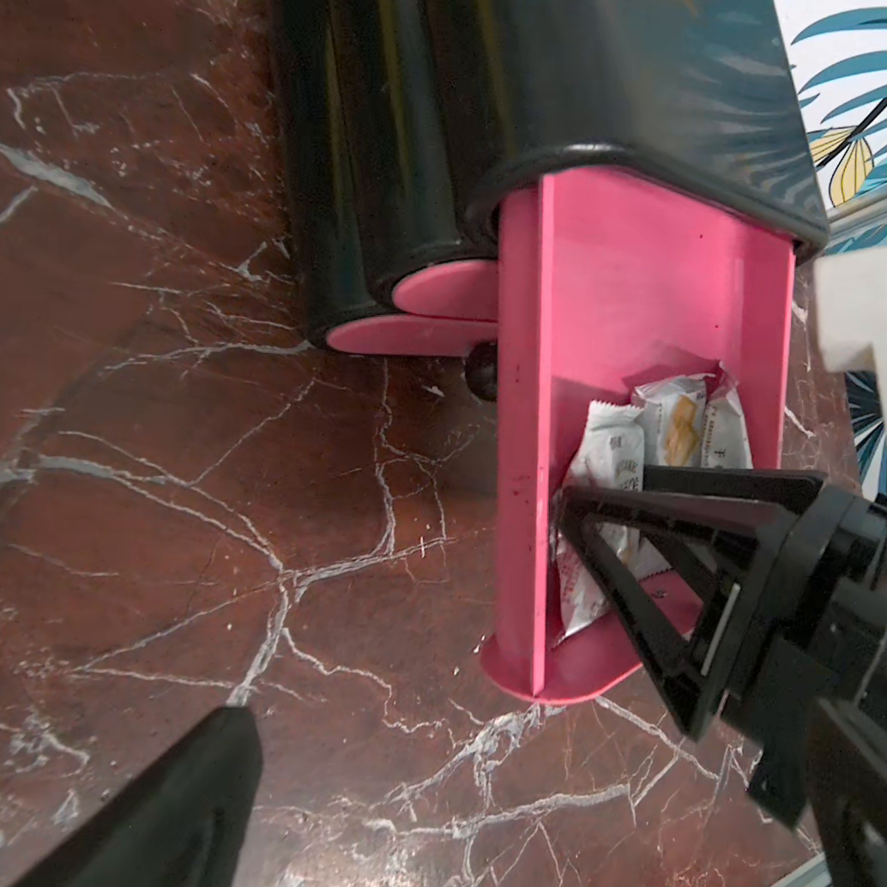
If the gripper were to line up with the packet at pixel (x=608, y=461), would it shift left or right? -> Right.
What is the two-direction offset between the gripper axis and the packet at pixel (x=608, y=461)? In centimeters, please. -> 3 cm right, 3 cm down.
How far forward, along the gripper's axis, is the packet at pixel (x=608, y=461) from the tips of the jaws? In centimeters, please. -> Approximately 12 cm.
